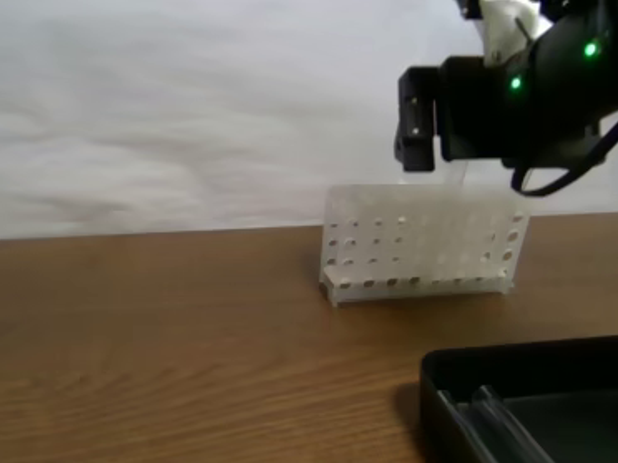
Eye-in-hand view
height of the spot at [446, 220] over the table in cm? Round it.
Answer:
8
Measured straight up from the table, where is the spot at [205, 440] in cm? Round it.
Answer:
0
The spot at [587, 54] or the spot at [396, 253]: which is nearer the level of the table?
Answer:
spot at [396, 253]
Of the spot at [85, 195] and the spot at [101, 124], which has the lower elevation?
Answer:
spot at [85, 195]
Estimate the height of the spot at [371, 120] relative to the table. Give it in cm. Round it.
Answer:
12
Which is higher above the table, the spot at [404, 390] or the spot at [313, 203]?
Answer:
spot at [313, 203]
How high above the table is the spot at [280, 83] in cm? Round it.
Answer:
16
